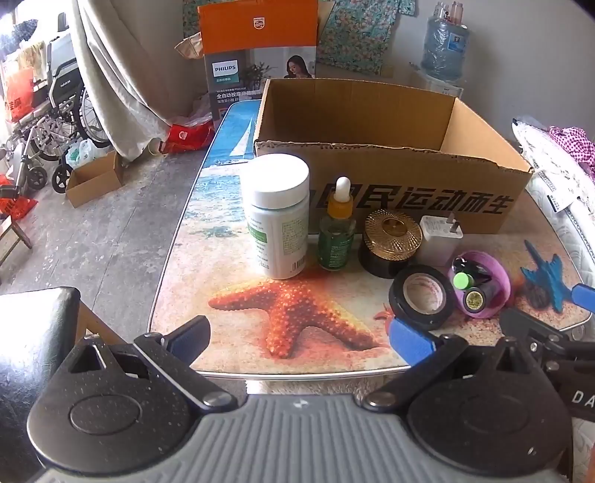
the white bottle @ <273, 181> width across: 5 cm
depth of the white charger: 24 cm
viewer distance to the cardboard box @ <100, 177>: 103 cm
